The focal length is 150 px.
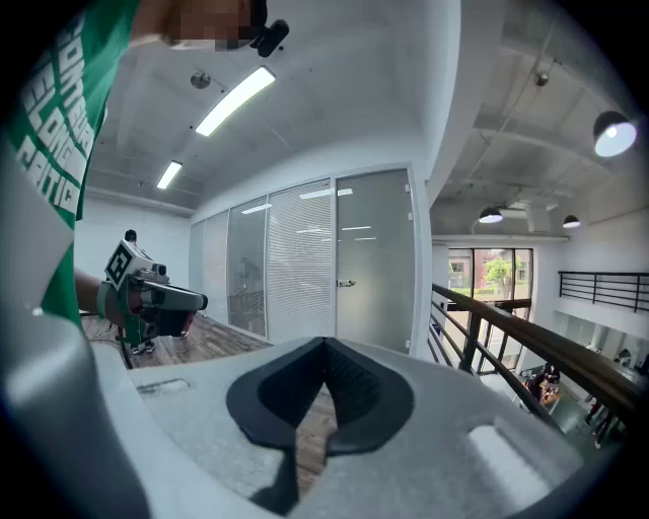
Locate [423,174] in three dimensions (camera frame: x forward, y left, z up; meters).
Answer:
(1.336, -1.003, 0.882)

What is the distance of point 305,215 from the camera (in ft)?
6.266

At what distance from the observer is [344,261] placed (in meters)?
1.714

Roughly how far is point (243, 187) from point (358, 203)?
2.155m

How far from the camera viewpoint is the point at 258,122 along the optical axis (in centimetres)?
196.2

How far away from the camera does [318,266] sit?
1811 millimetres

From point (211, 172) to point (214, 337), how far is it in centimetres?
371.0

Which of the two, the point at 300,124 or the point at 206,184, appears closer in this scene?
the point at 300,124

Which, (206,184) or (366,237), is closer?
(366,237)

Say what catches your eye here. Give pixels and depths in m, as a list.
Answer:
- door (372,264): 1.581 m

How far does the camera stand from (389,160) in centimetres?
148.3

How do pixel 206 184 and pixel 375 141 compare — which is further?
pixel 206 184

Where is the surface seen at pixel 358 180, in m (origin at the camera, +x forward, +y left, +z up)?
(1.668, -0.362, 0.916)

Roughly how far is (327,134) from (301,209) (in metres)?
1.171

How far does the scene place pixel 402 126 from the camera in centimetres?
141.7

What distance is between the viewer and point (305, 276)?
1.876 meters

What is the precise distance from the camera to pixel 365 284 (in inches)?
63.11

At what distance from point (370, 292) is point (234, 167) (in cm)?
350.7
